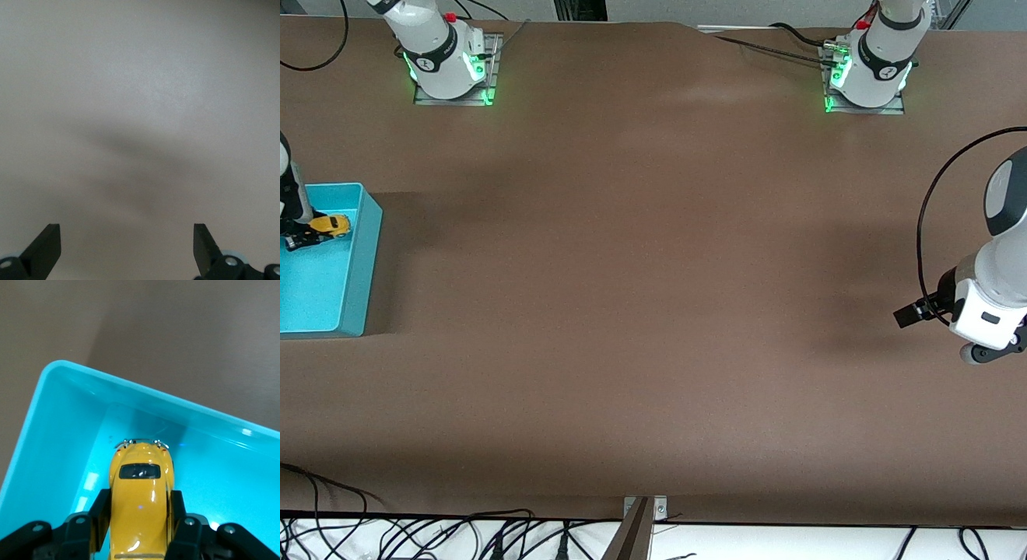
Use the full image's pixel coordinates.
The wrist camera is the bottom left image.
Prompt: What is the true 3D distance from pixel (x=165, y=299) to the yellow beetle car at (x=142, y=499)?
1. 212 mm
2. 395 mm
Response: 1

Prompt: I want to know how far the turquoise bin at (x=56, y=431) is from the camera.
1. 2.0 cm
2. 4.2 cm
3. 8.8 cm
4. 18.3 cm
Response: 4

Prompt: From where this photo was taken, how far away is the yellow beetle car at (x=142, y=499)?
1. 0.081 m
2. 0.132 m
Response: 2

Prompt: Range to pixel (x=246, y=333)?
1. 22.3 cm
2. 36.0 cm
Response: 1

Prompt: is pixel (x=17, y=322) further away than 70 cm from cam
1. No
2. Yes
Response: 1

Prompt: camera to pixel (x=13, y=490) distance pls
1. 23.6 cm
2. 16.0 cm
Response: 2

